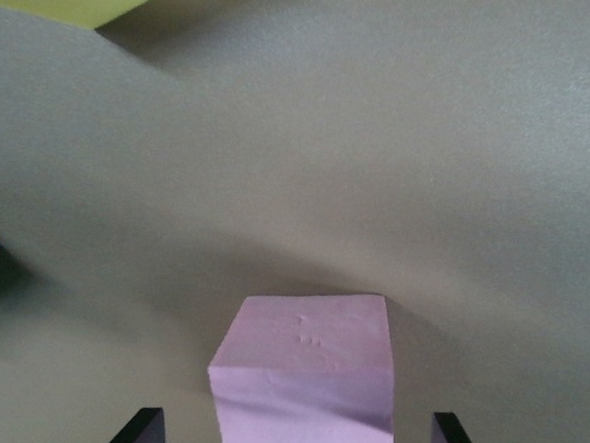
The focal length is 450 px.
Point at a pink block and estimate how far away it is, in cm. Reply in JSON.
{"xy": [302, 368], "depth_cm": 15.4}
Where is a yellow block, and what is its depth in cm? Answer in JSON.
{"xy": [83, 1], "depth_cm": 14.6}
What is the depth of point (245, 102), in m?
0.18
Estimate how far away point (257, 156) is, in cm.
18.7
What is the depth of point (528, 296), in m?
0.20
